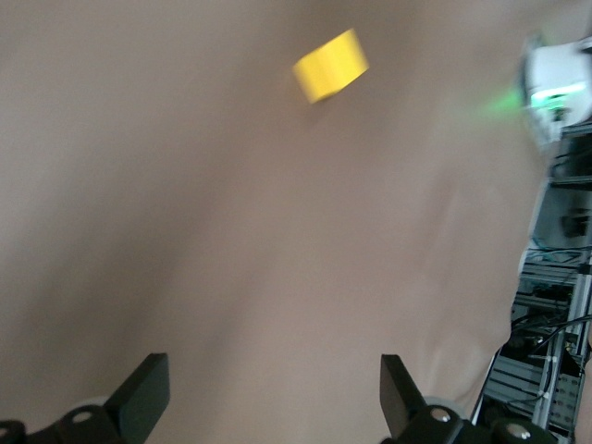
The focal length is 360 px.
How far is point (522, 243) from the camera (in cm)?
80.5
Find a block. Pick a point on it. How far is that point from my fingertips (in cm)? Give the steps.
Where the fingertips would meet: at (276, 361), depth ≈ 16.4 cm
Block: at (338, 62), depth ≈ 39.3 cm
Forward = object depth - fingertip depth = 39.3 - 16.4 = 22.9 cm
Right of the fingertips ≈ 5.3 cm
Down from the fingertips ≈ -24.2 cm
Straight-line distance = sqrt(forward^2 + right^2 + down^2) = sqrt(22.9^2 + 5.3^2 + (-24.2)^2) = 33.7 cm
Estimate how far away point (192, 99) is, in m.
0.345
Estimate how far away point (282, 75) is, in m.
0.408
